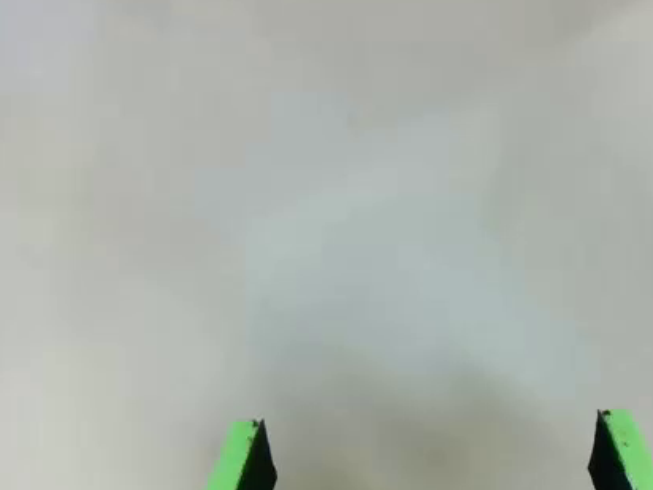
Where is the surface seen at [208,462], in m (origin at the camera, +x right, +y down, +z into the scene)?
(-0.054, 0.094, 0.239)

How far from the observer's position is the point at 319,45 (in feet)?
0.879

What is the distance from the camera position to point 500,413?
0.790 feet

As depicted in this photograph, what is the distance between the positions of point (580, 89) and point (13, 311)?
0.979 ft

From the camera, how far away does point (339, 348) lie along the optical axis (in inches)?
9.69

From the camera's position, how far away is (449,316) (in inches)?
9.75

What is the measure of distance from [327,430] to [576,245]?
14.2cm

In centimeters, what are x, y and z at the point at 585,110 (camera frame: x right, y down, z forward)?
(12.7, -6.9, 26.3)

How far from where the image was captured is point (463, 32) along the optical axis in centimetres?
26.9

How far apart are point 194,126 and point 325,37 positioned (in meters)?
0.075

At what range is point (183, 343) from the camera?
0.810 feet

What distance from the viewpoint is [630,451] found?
10.7cm

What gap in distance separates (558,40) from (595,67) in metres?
0.024

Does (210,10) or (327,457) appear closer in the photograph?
(327,457)

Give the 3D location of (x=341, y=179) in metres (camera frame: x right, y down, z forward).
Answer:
(0.006, -0.029, 0.258)

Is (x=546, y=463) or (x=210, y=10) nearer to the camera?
(x=546, y=463)

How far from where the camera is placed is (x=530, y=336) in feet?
0.807

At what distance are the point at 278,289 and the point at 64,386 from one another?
0.111 meters

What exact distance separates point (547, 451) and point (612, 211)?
119 mm

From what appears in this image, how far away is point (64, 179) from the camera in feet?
0.849

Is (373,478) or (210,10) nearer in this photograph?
(373,478)
